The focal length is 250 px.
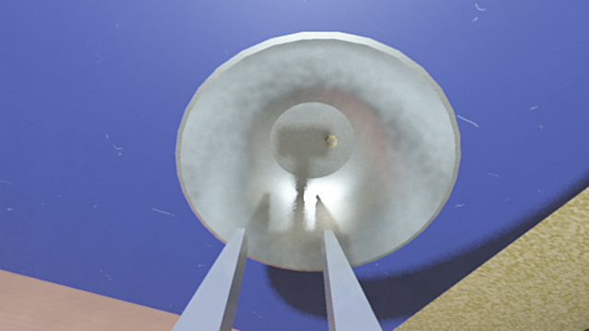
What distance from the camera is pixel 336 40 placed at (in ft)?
0.423

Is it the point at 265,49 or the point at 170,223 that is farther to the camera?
the point at 170,223

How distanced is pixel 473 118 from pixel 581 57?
0.256 feet

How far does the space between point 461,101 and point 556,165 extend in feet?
0.409

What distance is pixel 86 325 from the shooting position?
451 mm

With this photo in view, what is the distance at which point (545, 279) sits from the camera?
165.6cm

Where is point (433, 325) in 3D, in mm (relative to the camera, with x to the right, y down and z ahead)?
(1127, 1306, 2016)

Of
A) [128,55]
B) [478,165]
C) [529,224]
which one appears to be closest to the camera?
[128,55]

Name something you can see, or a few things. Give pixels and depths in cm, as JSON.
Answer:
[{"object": "nut", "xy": [330, 144], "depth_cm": 22.5}, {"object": "bowl", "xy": [288, 164], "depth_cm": 24.0}]

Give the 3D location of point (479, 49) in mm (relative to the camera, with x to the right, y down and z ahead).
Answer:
(138, -87, 186)

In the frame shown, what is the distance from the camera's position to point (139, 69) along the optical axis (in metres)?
0.202

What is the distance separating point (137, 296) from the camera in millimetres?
379

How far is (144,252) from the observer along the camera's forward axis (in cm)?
32.4

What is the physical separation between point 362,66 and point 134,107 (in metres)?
0.195

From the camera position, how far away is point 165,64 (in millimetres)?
200

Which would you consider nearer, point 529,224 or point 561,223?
point 529,224

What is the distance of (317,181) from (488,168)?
0.164 meters

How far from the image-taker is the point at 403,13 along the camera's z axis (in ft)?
0.576
